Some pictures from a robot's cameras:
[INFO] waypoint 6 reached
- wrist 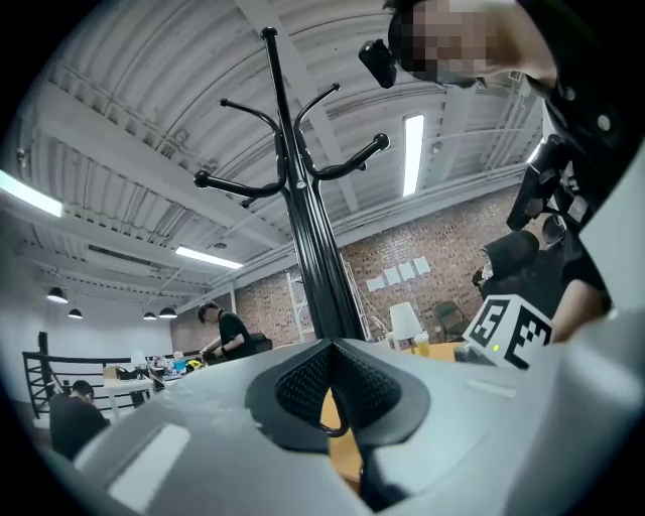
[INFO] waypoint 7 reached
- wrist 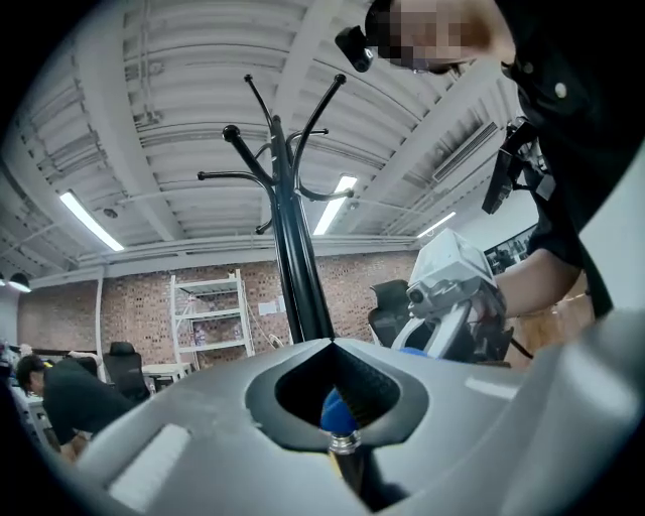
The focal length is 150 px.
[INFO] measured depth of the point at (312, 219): 9.4ft
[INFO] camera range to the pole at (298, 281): 0.6ft
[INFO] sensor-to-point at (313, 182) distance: 6.9ft
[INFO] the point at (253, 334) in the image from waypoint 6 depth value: 7.1ft
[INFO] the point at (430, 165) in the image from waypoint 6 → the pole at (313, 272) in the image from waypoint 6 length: 9.8ft
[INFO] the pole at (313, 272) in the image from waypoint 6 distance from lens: 0.5ft
